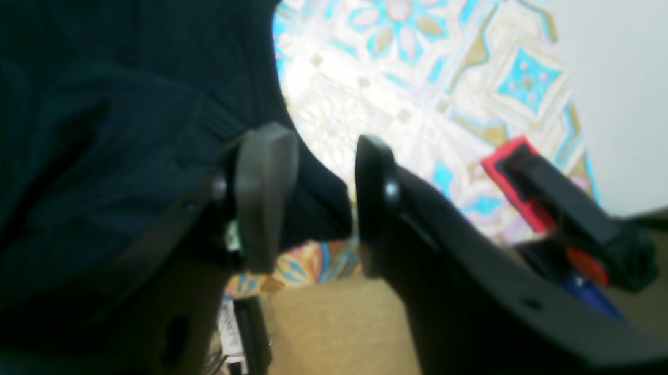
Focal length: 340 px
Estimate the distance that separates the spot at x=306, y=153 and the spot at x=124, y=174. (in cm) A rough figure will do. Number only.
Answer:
13
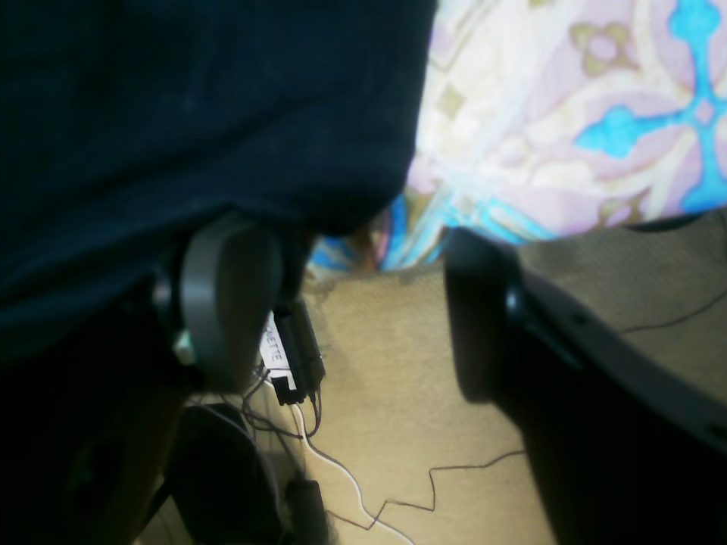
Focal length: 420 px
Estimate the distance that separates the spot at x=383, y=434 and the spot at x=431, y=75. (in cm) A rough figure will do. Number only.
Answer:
100
